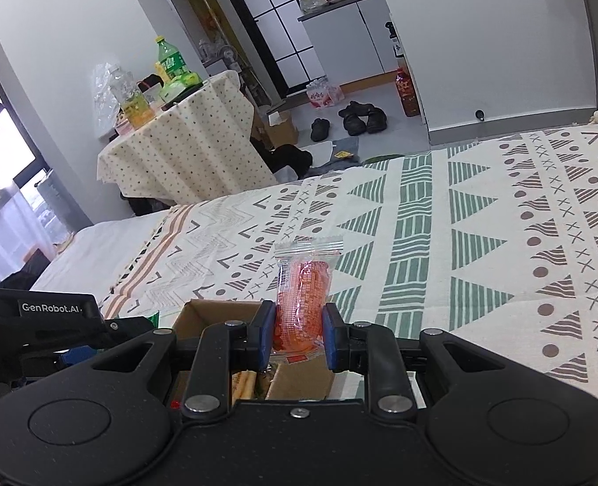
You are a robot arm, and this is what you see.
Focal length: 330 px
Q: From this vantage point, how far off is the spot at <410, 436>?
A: 4.8 centimeters
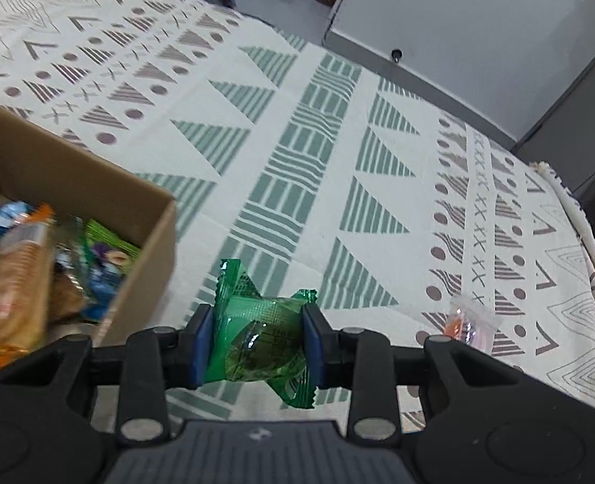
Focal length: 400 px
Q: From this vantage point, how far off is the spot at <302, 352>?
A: 14.1 centimeters
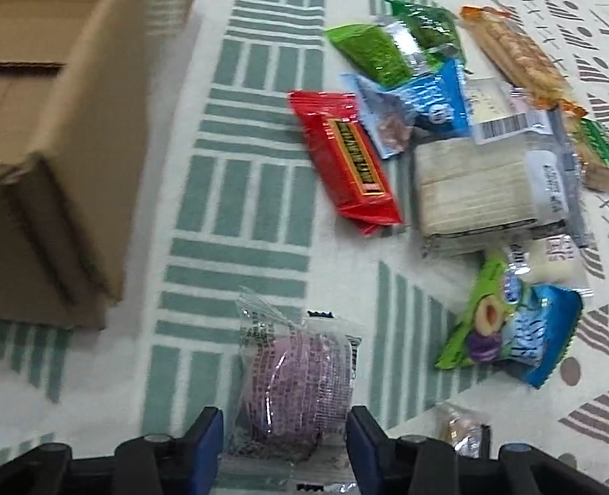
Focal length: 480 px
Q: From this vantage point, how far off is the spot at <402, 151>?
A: 21.7 centimeters
